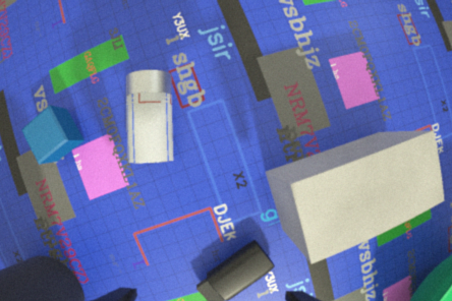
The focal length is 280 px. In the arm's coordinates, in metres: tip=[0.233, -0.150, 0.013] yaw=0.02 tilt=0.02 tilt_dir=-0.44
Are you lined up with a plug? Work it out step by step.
Plug: pixel (235, 274)
Going straight down, the gripper lands at: (210, 249)
Offset right in the picture ≈ 0.016 m
Offset up in the picture ≈ -0.009 m
Picture right, in the arm's axes = (cos(yaw), sin(yaw)) = (cos(0.02), sin(0.02)) = (1.000, 0.020)
Picture up, in the arm's axes = (-sin(yaw), cos(yaw)) = (-0.020, 1.000)
Move = offset right × picture right + offset up × picture up = 0.016 × (1.000, 0.020) + (-0.009) × (-0.020, 1.000) = (0.016, -0.009) m
Goal = tip + move = (0.233, -0.150) + (0.016, -0.009) = (0.249, -0.159) m
Distance to move = √(0.016² + (-0.009)²) = 0.018 m
Lined up (within 0.02 m)? 0.018 < 0.02, so yes
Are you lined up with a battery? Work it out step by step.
Battery: pixel (149, 116)
Going straight down, the gripper lands at: (210, 249)
Offset right in the picture ≈ -0.033 m
Offset up in the picture ≈ 0.082 m
Picture right, in the arm's axes = (cos(yaw), sin(yaw)) = (cos(0.02), sin(0.02)) = (1.000, 0.020)
Picture up, in the arm's axes = (-sin(yaw), cos(yaw)) = (-0.020, 1.000)
Move = offset right × picture right + offset up × picture up = -0.033 × (1.000, 0.020) + 0.082 × (-0.020, 1.000) = (-0.035, 0.081) m
Goal = tip + move = (0.233, -0.150) + (-0.035, 0.081) = (0.198, -0.069) m
Distance to move = √((-0.035)² + 0.081²) = 0.088 m
Lined up (within 0.02 m)? 0.088 ≥ 0.02, so no
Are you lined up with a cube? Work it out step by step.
Cube: pixel (52, 134)
Going straight down, the gripper lands at: (210, 249)
Offset right in the picture ≈ -0.092 m
Offset up in the picture ≈ 0.074 m
Picture right, in the arm's axes = (cos(yaw), sin(yaw)) = (cos(0.02), sin(0.02)) = (1.000, 0.020)
Picture up, in the arm's axes = (-sin(yaw), cos(yaw)) = (-0.020, 1.000)
Move = offset right × picture right + offset up × picture up = -0.092 × (1.000, 0.020) + 0.074 × (-0.020, 1.000) = (-0.093, 0.072) m
Goal = tip + move = (0.233, -0.150) + (-0.093, 0.072) = (0.140, -0.078) m
Distance to move = √((-0.093)² + 0.072²) = 0.118 m
Lined up (within 0.02 m)? 0.118 ≥ 0.02, so no
